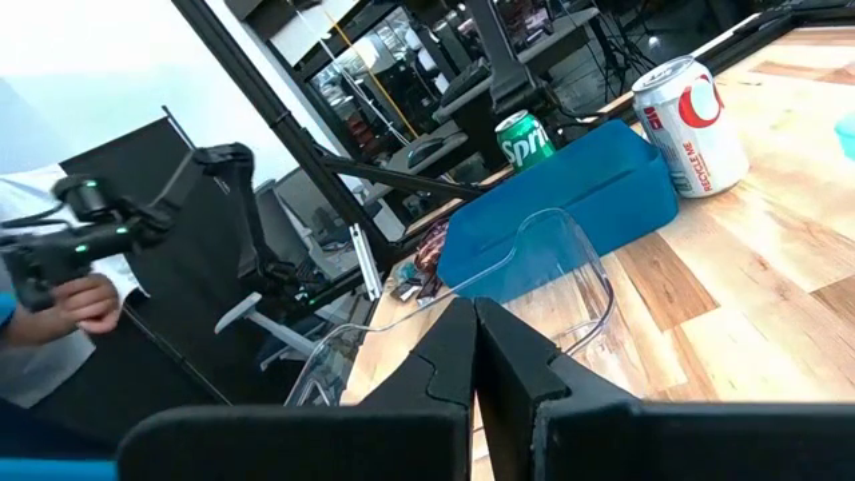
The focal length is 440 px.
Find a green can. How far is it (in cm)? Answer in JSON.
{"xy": [527, 146], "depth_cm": 61.3}
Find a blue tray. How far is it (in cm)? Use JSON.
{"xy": [609, 154], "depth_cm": 55.2}
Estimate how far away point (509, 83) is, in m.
0.683
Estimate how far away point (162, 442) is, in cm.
3.5
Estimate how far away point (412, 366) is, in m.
0.069
